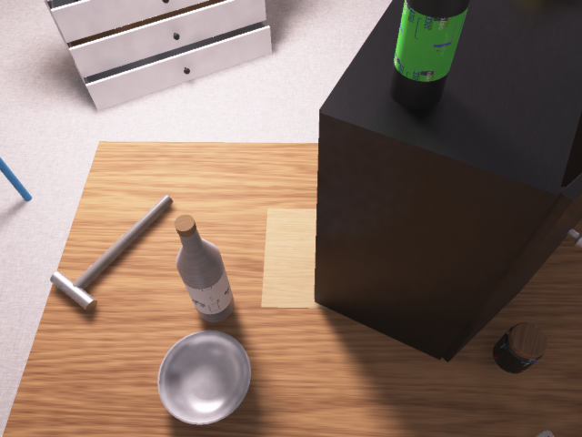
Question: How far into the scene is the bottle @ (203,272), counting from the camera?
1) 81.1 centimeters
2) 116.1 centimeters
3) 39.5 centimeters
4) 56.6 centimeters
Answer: 1

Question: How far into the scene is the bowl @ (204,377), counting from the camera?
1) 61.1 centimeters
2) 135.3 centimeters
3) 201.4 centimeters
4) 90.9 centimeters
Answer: 4

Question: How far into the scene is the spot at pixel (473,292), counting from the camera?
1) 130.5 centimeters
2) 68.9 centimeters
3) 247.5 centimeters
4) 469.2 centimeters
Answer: 2

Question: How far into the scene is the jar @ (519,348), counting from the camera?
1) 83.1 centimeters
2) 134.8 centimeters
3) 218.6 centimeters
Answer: 1

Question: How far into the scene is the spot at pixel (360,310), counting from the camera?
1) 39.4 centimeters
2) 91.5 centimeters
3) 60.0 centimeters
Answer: 2

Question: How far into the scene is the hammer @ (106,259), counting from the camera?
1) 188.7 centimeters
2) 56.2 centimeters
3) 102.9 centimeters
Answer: 3

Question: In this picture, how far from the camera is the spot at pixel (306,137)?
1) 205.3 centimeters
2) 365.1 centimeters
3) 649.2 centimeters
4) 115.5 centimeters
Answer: 1

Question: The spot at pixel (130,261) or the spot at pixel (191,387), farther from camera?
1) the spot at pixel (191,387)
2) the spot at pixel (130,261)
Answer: 2

